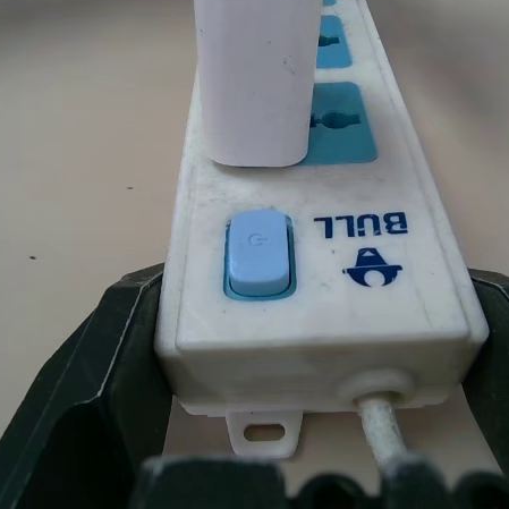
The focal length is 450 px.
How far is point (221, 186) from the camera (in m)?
0.094
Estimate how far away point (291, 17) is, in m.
0.074
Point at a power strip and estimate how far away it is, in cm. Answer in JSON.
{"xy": [376, 313], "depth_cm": 7.4}
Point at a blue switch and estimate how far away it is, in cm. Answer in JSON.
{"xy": [259, 248], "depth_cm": 7.9}
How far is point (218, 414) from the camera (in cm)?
8.5
